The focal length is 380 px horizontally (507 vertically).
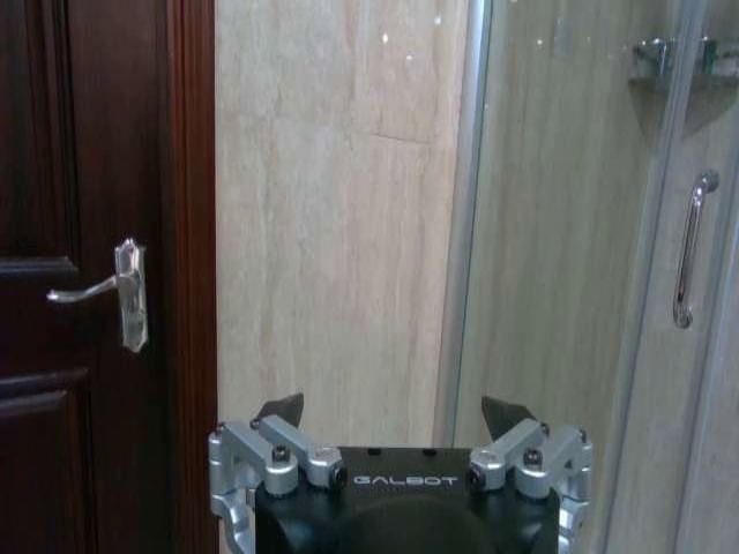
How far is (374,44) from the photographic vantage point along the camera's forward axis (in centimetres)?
69.9

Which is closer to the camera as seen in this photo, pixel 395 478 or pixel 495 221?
pixel 395 478

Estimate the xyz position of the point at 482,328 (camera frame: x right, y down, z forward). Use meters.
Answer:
(0.230, 0.075, 0.809)

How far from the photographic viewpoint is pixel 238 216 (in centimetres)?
62.1

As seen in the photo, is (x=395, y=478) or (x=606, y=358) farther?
(x=606, y=358)

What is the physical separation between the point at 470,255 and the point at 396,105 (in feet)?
0.948

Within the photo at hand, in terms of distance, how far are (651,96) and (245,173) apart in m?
0.621

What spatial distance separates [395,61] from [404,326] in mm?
402

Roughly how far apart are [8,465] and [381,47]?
81.9cm

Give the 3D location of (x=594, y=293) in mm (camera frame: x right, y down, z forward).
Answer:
(356, 15, 611)

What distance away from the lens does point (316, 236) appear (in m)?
0.692

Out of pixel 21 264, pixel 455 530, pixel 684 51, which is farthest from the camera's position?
pixel 21 264

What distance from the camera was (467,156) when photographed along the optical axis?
0.817 meters

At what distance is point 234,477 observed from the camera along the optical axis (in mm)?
154

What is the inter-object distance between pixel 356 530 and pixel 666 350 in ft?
1.960

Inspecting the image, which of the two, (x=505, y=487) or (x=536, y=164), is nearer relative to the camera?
(x=505, y=487)

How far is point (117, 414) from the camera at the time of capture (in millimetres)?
658

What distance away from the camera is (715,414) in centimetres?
50.9

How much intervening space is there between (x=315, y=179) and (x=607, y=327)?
1.704 feet

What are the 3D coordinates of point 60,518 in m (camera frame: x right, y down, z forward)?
(-0.541, 0.306, 0.644)

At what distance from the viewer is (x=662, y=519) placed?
551mm

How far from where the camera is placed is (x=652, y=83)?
1.771 ft

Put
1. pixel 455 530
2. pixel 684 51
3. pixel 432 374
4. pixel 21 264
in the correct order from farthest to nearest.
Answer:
pixel 432 374
pixel 21 264
pixel 684 51
pixel 455 530
